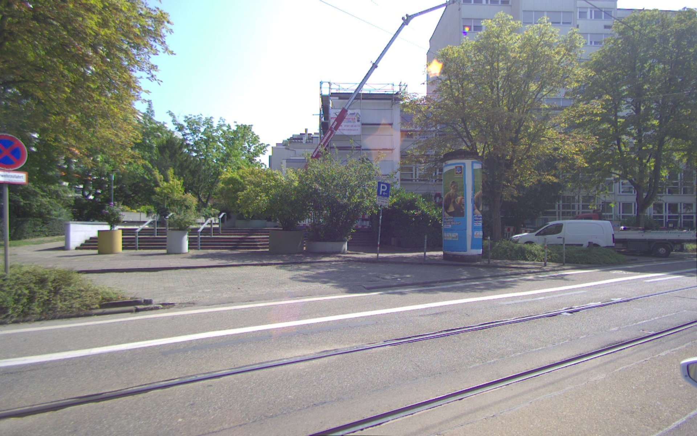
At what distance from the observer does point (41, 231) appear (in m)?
22.2

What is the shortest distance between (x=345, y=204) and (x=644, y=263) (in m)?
12.4

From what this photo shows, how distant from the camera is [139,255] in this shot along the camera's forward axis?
14.6 m

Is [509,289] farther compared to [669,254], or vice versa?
[669,254]

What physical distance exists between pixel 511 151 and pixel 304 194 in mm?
9862

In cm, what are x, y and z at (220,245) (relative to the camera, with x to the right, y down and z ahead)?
(-669, 120, 1837)

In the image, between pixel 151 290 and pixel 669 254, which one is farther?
pixel 669 254

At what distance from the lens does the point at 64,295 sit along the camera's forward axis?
21.1ft

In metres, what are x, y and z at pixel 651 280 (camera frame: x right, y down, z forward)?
(8.23, 1.58, 9.80)

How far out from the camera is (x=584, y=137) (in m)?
14.8

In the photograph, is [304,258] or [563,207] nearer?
[304,258]

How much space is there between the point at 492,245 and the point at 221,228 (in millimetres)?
15100

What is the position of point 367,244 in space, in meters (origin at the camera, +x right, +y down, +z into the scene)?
(0.99, 1.34, 21.23)

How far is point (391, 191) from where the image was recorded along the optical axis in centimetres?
2065

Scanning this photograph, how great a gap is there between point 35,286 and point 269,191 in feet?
33.6

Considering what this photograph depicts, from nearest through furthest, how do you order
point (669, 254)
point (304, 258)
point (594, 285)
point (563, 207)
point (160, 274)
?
point (594, 285), point (160, 274), point (304, 258), point (669, 254), point (563, 207)

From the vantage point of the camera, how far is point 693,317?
237 inches

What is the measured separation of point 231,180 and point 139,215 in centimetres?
627

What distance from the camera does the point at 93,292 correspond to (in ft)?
22.2

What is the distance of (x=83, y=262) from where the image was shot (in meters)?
12.2

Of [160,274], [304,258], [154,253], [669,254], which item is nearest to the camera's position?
[160,274]

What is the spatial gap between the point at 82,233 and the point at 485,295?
19795mm

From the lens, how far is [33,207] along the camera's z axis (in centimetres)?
2172
